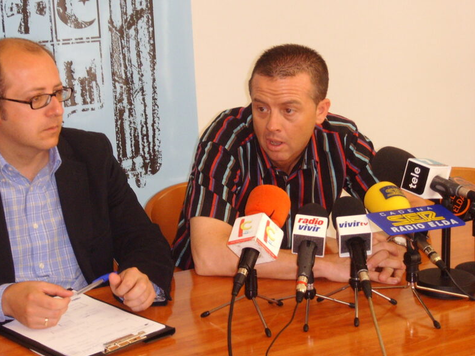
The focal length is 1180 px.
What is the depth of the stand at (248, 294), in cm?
231.0
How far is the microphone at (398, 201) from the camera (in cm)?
236.0
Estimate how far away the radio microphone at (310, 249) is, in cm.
234.5
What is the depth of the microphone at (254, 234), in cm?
232.5
